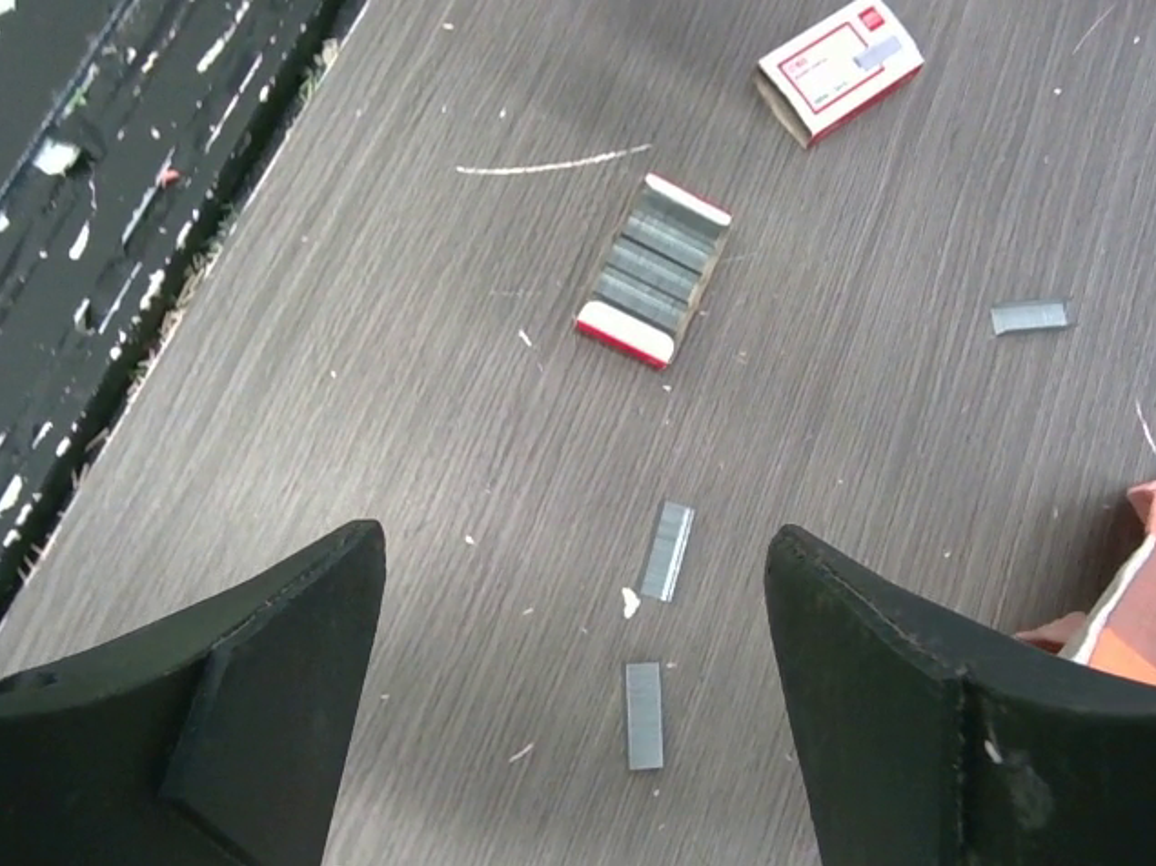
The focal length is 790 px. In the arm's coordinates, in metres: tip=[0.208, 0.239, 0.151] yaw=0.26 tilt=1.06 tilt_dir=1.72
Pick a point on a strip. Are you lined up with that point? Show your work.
Strip: at (643, 681)
Going straight down, the gripper lands at: (494, 563)
Gap right in the image ≈ 0.053 m
Gap up in the image ≈ -0.041 m
Image right, in the arm's axes = (cos(yaw), sin(yaw)) = (cos(0.26), sin(0.26)) = (0.966, 0.257)
Image up, in the arm's axes = (-sin(yaw), cos(yaw)) = (-0.257, 0.966)
Move = gap right * image right + gap up * image up = 0.053 * (0.966, 0.257) + (-0.041) * (-0.257, 0.966) = (0.062, -0.026) m
Target = tip + move = (0.208, 0.239) + (0.062, -0.026) = (0.270, 0.213) m
Length of the move = sqrt(0.062^2 + (-0.026)^2) = 0.067 m
Lined up (within 0.02 m)? 0.067 >= 0.02, so no
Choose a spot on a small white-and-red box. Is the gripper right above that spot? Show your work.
Small white-and-red box: at (852, 55)
Going straight down, the gripper lands at: (494, 563)
Gap right in the image ≈ 0.145 m
Gap up in the image ≈ 0.213 m
Image right, in the arm's axes = (cos(yaw), sin(yaw)) = (cos(0.26), sin(0.26)) = (0.966, 0.257)
Image up, in the arm's axes = (-sin(yaw), cos(yaw)) = (-0.257, 0.966)
Move = gap right * image right + gap up * image up = 0.145 * (0.966, 0.257) + 0.213 * (-0.257, 0.966) = (0.085, 0.243) m
Target = tip + move = (0.208, 0.239) + (0.085, 0.243) = (0.293, 0.482) m
Length of the move = sqrt(0.085^2 + 0.243^2) = 0.257 m
Lined up (within 0.02 m)? 0.257 >= 0.02, so no
